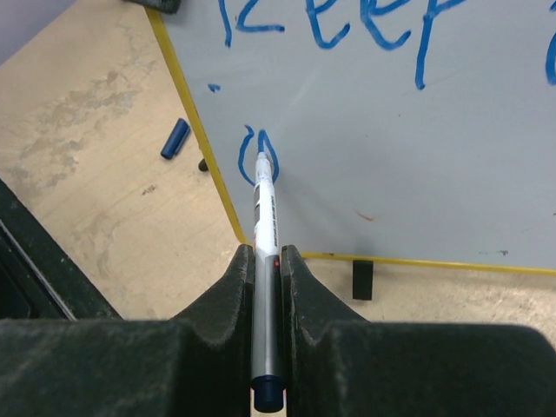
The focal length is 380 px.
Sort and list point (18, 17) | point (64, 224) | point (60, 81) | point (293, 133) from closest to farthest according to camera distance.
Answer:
1. point (293, 133)
2. point (64, 224)
3. point (60, 81)
4. point (18, 17)

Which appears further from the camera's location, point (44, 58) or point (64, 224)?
point (44, 58)

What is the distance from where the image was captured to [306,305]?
0.089 metres

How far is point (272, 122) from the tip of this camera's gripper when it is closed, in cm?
8.0

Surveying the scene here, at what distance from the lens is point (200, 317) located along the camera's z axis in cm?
7.9

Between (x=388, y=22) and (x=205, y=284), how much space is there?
223mm

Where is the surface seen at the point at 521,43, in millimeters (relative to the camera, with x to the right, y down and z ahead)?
(88, -59, 136)

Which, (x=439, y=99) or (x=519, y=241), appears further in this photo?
(x=519, y=241)

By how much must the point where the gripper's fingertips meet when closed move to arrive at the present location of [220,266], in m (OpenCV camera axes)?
(-0.042, 0.017, 0.150)

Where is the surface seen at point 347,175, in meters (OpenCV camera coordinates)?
(0.037, -0.018, 0.200)

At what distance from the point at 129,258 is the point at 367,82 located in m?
0.249

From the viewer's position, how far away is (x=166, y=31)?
0.163 meters

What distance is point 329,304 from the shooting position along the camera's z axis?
9.0 centimetres

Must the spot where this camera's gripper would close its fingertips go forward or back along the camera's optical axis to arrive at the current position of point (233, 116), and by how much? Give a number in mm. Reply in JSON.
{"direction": "forward", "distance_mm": 40}

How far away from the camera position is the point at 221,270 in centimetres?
29.6

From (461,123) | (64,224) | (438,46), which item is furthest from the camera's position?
(64,224)

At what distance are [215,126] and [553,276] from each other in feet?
0.758

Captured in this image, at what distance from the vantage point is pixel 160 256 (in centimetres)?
31.4

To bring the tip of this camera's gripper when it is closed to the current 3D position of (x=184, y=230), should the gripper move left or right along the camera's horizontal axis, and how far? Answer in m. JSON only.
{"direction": "left", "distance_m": 0.076}

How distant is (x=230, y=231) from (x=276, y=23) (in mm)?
188

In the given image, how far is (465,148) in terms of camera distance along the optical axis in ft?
0.564

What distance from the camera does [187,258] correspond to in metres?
0.307

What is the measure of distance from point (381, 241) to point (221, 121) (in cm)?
11.9

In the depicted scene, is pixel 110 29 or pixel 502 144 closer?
pixel 502 144

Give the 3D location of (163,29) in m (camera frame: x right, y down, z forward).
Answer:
(-0.049, -0.077, 0.162)

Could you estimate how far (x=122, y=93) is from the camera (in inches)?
16.42
